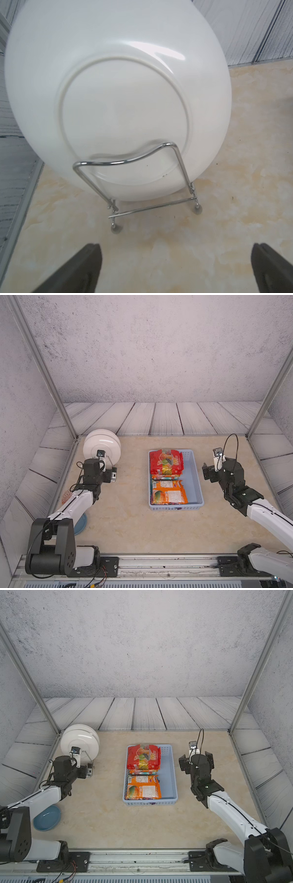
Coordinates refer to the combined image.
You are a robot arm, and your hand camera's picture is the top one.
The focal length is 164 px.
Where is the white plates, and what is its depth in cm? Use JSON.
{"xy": [118, 101], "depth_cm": 12.6}
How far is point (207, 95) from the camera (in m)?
0.14
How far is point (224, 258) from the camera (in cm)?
19.8
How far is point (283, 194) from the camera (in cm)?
22.8
